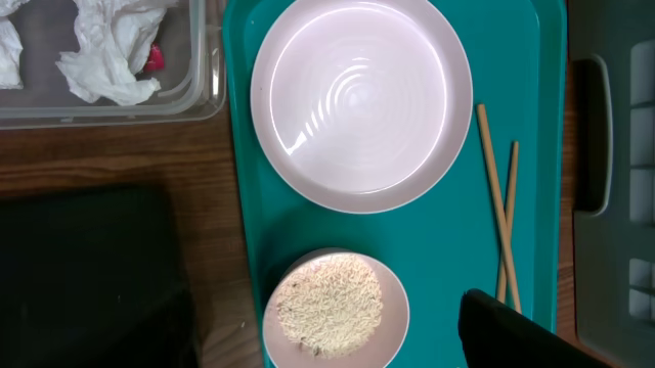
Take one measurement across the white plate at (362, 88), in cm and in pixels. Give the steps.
True size ≈ 18.7 cm
Edges: (252, 106), (471, 106)
Apparent size = 471 − 252 = 219 px
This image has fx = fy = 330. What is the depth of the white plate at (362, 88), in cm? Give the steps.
Distance from the camera = focal length × true size ÷ apparent size = 330 × 18.7 ÷ 219 = 28.2 cm
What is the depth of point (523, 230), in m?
0.342
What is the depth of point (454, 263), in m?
0.332
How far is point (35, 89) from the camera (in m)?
0.240
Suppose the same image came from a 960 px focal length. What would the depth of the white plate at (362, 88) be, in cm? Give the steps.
Distance from the camera = focal length × true size ÷ apparent size = 960 × 18.7 ÷ 219 = 82.0 cm
